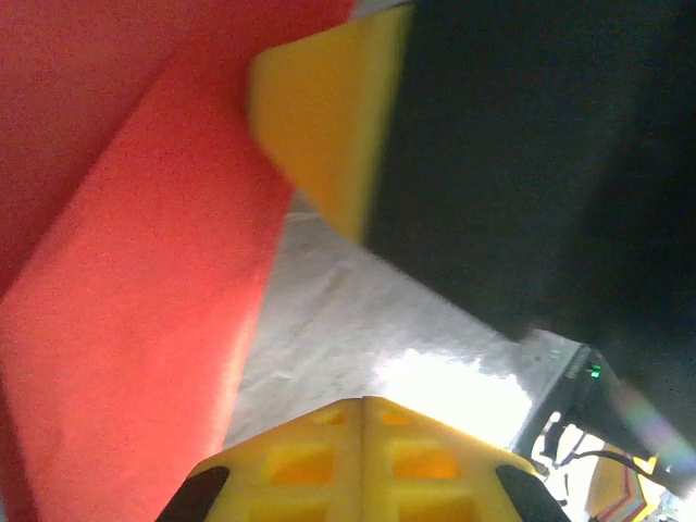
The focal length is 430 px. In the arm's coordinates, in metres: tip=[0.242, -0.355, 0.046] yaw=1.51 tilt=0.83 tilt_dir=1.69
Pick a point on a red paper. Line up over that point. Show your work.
Red paper: pixel (143, 273)
Going straight down, the gripper lands at: (272, 368)
Offset right in the image ≈ -0.029 m
Offset up in the image ≈ 0.035 m
Image right, in the arm's axes = (cos(yaw), sin(yaw)) = (cos(1.51), sin(1.51)) = (0.061, 0.998)
Image up, in the arm's axes = (-sin(yaw), cos(yaw)) = (-0.998, 0.061)
Move = offset right × image right + offset up × image up = -0.029 × (0.061, 0.998) + 0.035 × (-0.998, 0.061) = (-0.037, -0.027) m
Target = tip + move = (0.242, -0.355) + (-0.037, -0.027) = (0.205, -0.382) m
Length of the move = √((-0.037)² + (-0.027)²) = 0.046 m
Lined up before the move (within 0.02 m)? 0.046 ≥ 0.02, so no
